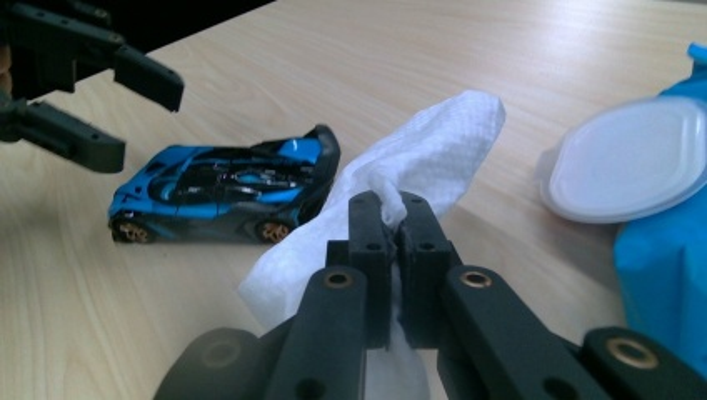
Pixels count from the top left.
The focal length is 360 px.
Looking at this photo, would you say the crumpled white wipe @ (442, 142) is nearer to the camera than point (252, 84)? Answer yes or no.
yes
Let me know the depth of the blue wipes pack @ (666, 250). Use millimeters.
118
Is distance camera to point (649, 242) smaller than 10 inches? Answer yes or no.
yes
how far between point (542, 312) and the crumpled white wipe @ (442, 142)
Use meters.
0.097
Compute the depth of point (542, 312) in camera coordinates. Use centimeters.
15.1
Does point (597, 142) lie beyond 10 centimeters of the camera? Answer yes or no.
yes
